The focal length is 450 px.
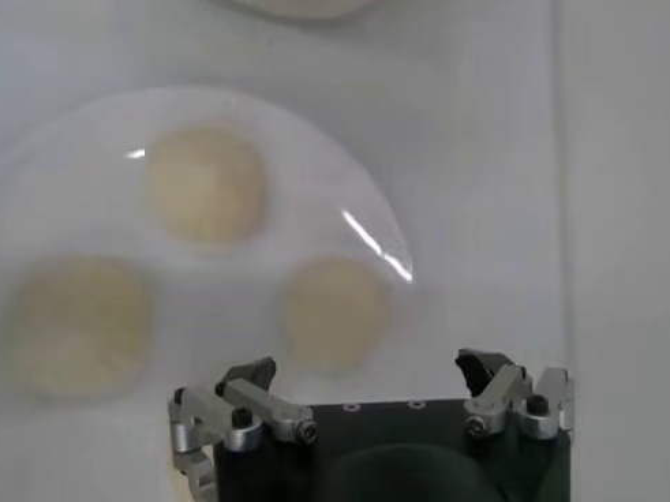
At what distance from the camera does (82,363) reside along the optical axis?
28.3 centimetres

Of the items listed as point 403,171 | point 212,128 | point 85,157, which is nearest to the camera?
point 85,157

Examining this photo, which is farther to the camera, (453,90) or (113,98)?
(453,90)

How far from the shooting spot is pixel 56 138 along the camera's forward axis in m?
0.289

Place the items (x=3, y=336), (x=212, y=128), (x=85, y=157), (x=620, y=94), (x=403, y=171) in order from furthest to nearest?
1. (x=620, y=94)
2. (x=403, y=171)
3. (x=212, y=128)
4. (x=85, y=157)
5. (x=3, y=336)

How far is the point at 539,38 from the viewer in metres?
0.531

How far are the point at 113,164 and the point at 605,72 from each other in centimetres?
58.4

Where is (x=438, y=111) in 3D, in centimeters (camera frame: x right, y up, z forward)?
(10.3, 13.9, 44.7)

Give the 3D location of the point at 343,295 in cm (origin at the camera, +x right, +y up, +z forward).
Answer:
(0.7, -3.6, 36.3)

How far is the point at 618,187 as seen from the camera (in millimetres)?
543

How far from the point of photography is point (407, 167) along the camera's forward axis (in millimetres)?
420

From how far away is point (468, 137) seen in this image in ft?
1.505

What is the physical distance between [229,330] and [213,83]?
0.190m

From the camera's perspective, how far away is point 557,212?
1.625 ft

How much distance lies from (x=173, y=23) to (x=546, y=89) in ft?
1.343

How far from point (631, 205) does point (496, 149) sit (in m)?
0.219

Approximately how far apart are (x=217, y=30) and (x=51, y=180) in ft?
0.567

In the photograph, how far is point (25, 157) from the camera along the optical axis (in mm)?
284

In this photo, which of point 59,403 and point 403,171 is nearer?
point 59,403

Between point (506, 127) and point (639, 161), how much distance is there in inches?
8.95

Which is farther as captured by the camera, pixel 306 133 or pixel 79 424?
pixel 306 133

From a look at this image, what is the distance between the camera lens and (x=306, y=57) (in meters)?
0.391

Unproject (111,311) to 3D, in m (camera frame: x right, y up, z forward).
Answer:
(-0.146, -0.040, 0.294)
